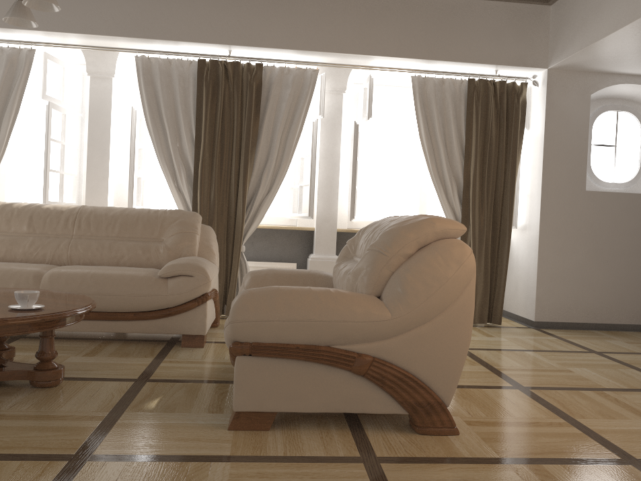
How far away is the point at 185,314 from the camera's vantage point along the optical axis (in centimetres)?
387

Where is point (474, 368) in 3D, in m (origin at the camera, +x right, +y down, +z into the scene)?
(0.94, 0.78, 3.63)

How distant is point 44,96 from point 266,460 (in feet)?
14.2

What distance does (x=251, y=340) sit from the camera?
235 cm

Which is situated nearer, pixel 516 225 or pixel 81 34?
pixel 81 34

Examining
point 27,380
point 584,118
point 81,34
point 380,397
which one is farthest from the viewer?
point 584,118

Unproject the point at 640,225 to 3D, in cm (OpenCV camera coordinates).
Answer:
(289, -14, 536)

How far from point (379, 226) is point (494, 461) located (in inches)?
48.9

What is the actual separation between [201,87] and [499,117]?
2.65 meters

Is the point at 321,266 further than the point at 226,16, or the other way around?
the point at 321,266

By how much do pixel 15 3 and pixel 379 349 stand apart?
253 centimetres

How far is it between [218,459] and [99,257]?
2.59 meters

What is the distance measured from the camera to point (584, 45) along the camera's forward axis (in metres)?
4.63

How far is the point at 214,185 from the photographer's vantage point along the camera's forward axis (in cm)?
508

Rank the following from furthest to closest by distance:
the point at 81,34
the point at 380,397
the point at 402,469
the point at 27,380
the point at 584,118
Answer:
the point at 584,118 → the point at 81,34 → the point at 27,380 → the point at 380,397 → the point at 402,469

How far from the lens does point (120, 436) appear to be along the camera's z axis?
2.25 m

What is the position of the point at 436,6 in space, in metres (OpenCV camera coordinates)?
(1.01, -2.03, 5.14)

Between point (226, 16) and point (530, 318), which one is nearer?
point (226, 16)

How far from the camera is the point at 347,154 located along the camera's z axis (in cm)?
601

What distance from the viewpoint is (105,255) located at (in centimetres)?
428

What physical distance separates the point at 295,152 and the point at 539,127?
2.34 m

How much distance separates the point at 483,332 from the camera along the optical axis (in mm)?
4941

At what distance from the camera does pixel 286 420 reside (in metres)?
2.53
